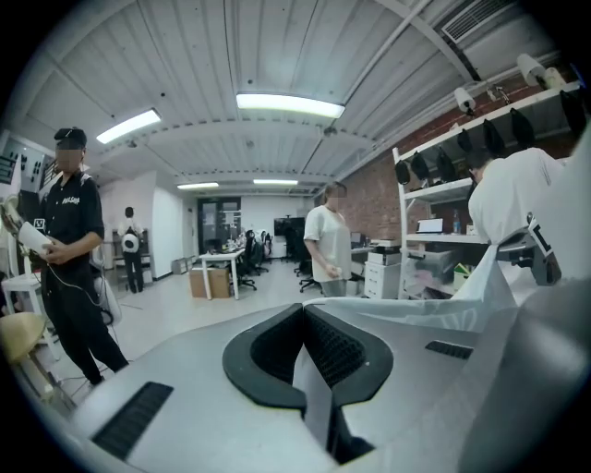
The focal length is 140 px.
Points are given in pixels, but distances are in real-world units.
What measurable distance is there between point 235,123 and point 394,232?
306.0cm

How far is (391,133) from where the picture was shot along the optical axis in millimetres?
1683

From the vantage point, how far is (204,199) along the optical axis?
4.48 m

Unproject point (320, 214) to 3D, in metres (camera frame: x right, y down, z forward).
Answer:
(0.176, -0.173, 1.126)

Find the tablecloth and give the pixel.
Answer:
[434, 314]

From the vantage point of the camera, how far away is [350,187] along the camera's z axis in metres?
3.16

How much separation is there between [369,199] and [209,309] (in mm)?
3347

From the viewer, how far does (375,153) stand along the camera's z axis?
2112 mm

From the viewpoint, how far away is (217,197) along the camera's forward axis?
4516 millimetres

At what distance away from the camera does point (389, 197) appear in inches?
82.13

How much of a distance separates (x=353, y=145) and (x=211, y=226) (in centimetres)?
497.6

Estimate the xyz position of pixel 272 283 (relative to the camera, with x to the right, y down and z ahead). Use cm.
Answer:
(-56.3, 100.6, 285.4)

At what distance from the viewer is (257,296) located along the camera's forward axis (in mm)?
2215

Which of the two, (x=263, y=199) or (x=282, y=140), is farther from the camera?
(x=263, y=199)

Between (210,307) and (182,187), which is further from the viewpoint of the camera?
(182,187)

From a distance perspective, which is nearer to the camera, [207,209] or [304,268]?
[304,268]

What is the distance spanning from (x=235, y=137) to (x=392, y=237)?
325.5 centimetres

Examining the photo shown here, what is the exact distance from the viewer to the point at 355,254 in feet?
10.31
